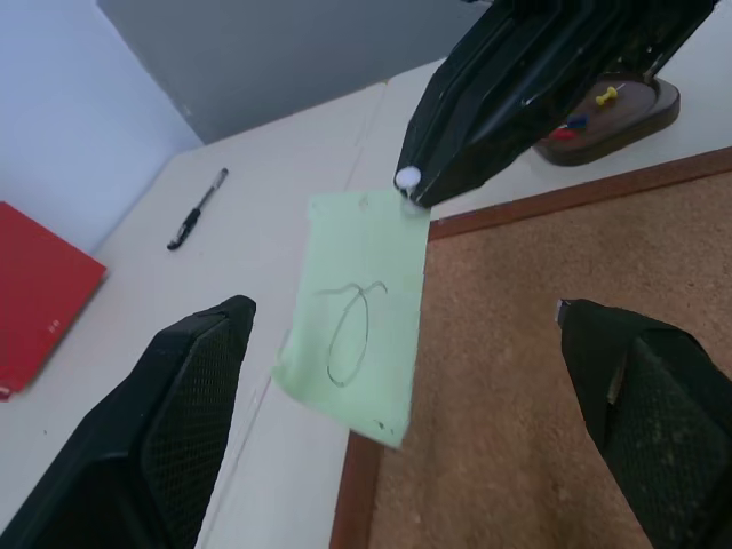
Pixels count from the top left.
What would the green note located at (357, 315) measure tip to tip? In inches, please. ~2.7 inches
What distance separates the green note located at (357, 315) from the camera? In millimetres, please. ~137 millimetres
